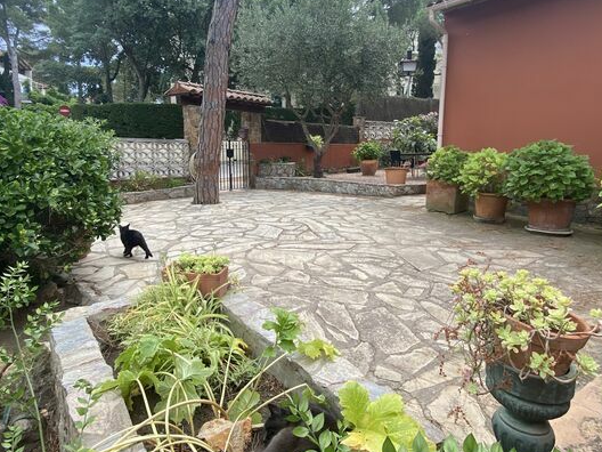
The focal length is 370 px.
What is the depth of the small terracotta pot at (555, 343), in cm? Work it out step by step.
Endpoints: (513, 328), (593, 328)
Actual size ≈ 18.3 cm
Apparent size = 593 − 513 = 80 px
Distance = focal length × actual size / apparent size = 370 × 18.3 / 80 = 84.6 cm
